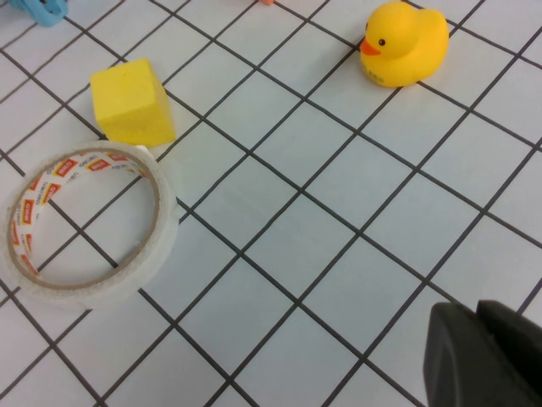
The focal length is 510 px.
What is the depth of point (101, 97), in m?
0.277
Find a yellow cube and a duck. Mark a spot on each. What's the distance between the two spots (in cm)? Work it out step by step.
Yellow cube: pixel (131, 102), depth ≈ 27.3 cm
Duck: pixel (405, 41), depth ≈ 26.9 cm
Offset in the image plane ≈ 14.6 cm
Depth offset = 27.3 − 26.9 = 0.4 cm
Straight-line distance = √(offset in the image plane² + depth offset²) = √(14.6² + 0.4²) = 14.6 cm
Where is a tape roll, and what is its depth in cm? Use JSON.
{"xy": [85, 228], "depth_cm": 28.1}
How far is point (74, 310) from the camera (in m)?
0.260
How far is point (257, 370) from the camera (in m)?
0.235
